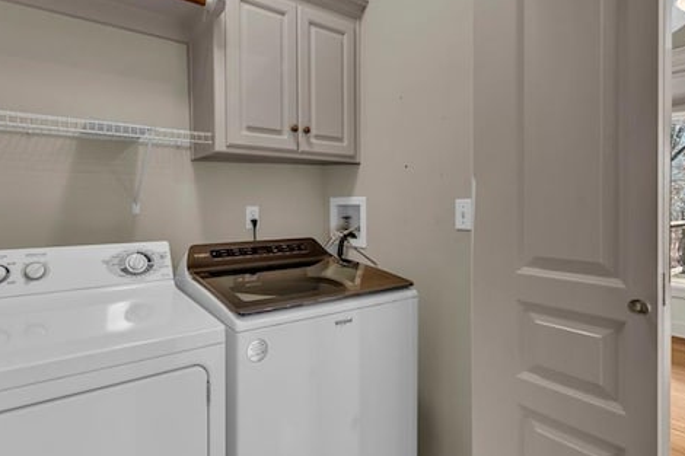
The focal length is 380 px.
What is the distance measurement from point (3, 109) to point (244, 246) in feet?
3.41

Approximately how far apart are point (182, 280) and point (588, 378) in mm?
1338

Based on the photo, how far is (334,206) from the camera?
2.15 m

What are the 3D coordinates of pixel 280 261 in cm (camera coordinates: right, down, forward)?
(-30, 15, 181)

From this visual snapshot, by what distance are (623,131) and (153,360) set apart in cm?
131

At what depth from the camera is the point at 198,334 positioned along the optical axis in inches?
38.7

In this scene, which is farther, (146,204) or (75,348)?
(146,204)

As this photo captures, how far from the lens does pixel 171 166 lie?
1.66 metres

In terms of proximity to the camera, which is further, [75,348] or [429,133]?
[429,133]

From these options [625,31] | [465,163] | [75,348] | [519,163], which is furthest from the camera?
[465,163]

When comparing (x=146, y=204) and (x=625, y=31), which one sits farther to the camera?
(x=146, y=204)

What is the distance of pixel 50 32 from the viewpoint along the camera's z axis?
1.33 m

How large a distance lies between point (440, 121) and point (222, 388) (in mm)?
1265

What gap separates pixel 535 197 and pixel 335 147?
93 centimetres

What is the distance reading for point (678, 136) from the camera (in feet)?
13.5

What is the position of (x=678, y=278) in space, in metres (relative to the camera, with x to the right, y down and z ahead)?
(3.31, 0.49, 4.17)

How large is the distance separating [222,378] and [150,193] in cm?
96

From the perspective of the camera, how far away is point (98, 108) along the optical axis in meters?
1.46

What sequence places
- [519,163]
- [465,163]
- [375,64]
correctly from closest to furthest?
[519,163] → [465,163] → [375,64]

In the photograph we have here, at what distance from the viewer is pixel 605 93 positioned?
1061 millimetres

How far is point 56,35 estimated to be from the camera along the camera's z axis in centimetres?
135

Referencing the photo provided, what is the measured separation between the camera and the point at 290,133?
5.54ft

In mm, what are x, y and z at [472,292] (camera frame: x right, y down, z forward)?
(458, 224, 1437)
